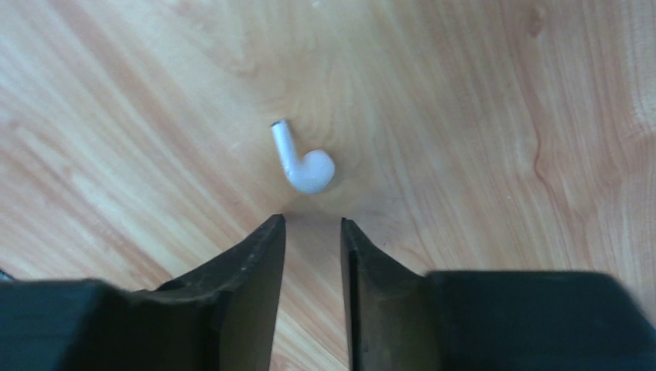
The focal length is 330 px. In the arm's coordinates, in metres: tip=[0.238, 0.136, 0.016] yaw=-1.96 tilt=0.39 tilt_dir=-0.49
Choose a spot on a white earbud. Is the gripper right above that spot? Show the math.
White earbud: at (308, 171)
Spot straight below the gripper: (311, 217)
Offset right in the image ≈ 0.000 m
Offset up in the image ≈ 0.026 m
Image right, in the arm's axes = (cos(yaw), sin(yaw)) = (cos(-1.96), sin(-1.96)) = (-0.379, -0.925)
Image up, in the arm's axes = (-sin(yaw), cos(yaw)) = (0.925, -0.379)
Move = offset right × image right + offset up × image up = 0.000 × (-0.379, -0.925) + 0.026 × (0.925, -0.379) = (0.024, -0.010) m
Goal = tip + move = (0.238, 0.136) + (0.024, -0.010) = (0.262, 0.126) m
Distance to move = √(0.024² + (-0.010)²) = 0.026 m
Lined up (within 0.02 m)? 0.026 ≥ 0.02, so no
